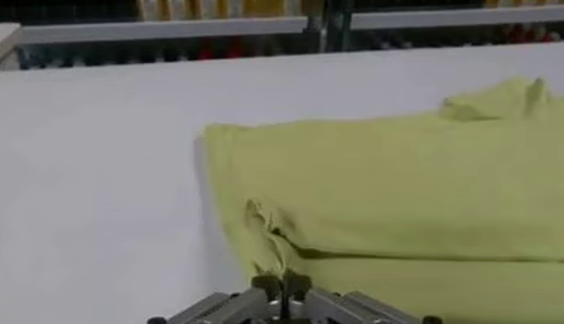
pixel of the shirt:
<444, 196>
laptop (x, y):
Not in the image.
